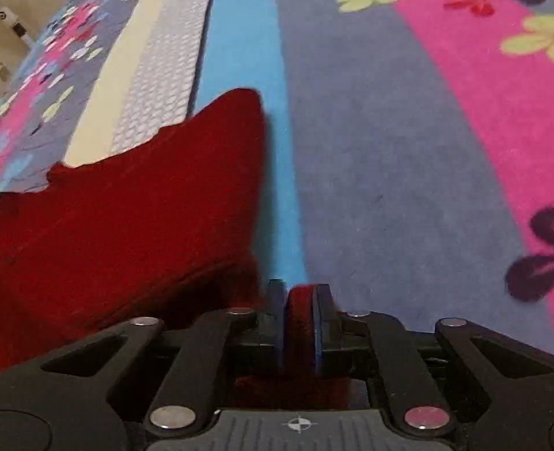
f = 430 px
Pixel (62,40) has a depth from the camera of 0.898 m.
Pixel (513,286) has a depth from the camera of 0.189 m.
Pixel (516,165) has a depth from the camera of 0.223 m.
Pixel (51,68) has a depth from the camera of 0.793 m.
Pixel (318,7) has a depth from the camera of 0.428 m.
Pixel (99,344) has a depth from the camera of 0.083 m.
